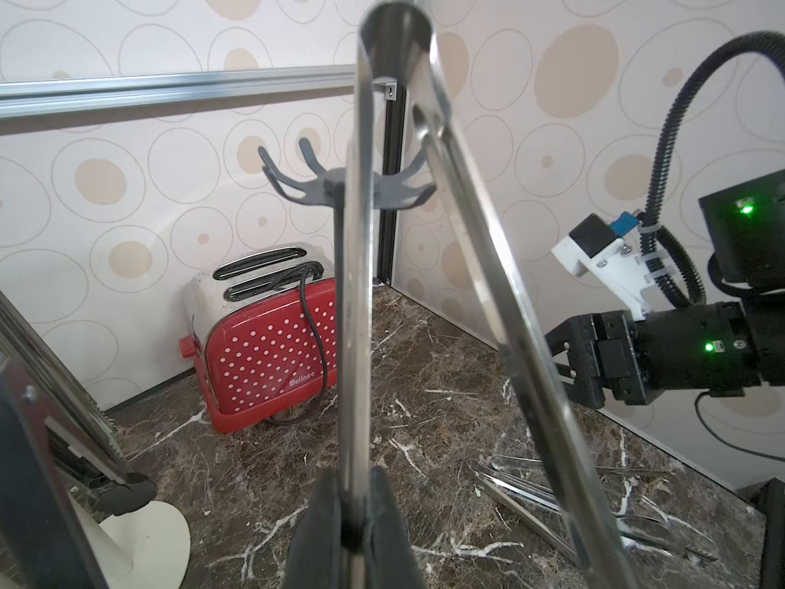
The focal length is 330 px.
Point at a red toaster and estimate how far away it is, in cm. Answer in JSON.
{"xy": [249, 344], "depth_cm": 45.0}
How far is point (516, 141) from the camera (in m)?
0.564
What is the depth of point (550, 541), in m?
0.394
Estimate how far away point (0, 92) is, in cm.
34.3
